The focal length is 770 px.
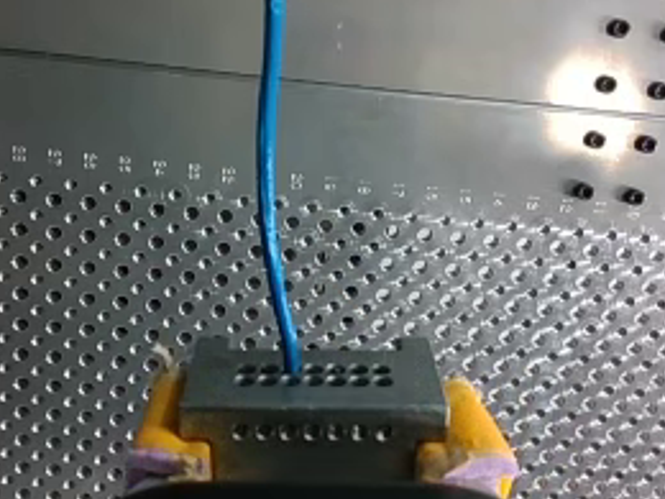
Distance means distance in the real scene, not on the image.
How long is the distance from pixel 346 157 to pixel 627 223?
17.2 centimetres

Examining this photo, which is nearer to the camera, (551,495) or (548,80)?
(548,80)

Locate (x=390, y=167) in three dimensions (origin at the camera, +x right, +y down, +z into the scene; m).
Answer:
(0.033, -0.047, 0.450)

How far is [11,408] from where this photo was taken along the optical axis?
18.90 inches

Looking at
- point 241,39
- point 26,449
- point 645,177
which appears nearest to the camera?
point 241,39

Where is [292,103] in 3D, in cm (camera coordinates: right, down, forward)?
(-2.2, -8.2, 43.8)

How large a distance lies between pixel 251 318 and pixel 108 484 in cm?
15.1

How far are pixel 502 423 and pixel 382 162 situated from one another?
18.9 centimetres

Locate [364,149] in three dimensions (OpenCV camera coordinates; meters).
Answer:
(0.018, -0.057, 0.447)

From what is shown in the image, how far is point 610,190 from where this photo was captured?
0.459 metres

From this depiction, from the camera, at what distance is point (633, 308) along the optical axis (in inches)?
18.88

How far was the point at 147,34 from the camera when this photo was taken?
1.395 ft

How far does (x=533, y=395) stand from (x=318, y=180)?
19.5 cm

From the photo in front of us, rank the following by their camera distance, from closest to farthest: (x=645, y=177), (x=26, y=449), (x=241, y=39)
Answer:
(x=241, y=39)
(x=645, y=177)
(x=26, y=449)

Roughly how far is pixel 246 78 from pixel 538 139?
0.170 m

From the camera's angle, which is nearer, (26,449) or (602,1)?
(602,1)

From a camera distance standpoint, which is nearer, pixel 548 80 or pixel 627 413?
pixel 548 80

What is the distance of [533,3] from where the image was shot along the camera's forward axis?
430mm

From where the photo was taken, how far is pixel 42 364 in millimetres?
473

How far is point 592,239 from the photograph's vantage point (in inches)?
18.38

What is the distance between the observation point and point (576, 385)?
0.494m

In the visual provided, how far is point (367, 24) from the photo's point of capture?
42.8 centimetres

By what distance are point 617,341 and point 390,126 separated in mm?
197
